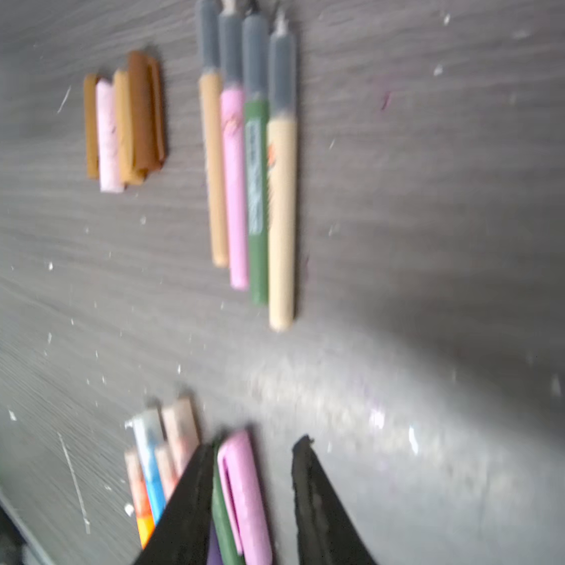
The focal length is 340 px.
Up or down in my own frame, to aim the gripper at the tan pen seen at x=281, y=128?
Up.
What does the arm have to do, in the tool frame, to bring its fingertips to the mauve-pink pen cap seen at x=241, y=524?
0.006 m to the left, then 0.083 m down, then 0.028 m forward.
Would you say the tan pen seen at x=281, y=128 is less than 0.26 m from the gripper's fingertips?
Yes.
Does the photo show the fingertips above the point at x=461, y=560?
Yes.
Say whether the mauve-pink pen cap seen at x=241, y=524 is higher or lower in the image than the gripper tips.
Lower.
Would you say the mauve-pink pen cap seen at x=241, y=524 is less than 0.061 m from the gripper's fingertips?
No.
